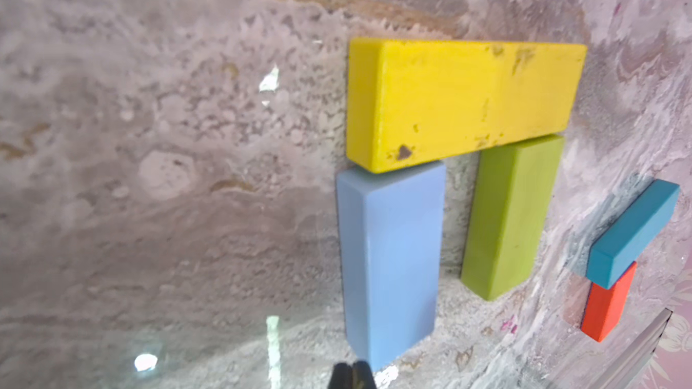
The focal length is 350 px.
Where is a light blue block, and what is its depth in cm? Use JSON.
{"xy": [388, 259], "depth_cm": 9.5}
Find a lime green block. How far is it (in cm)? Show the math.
Location: (508, 215)
Edges: (483, 298), (524, 140)
Span in pixels = sqrt((524 - 483)^2 + (298 - 140)^2) = 163 px
Physical span ≈ 6.1 cm
Depth = focal length * physical span / span in pixels = 350 * 6.1 / 163 = 13.1 cm
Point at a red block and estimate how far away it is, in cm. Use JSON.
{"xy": [607, 304], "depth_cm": 25.0}
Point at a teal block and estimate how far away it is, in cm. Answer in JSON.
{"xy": [634, 231], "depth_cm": 22.9}
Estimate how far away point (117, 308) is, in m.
0.074
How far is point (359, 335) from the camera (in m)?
0.108
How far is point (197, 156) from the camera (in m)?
0.073
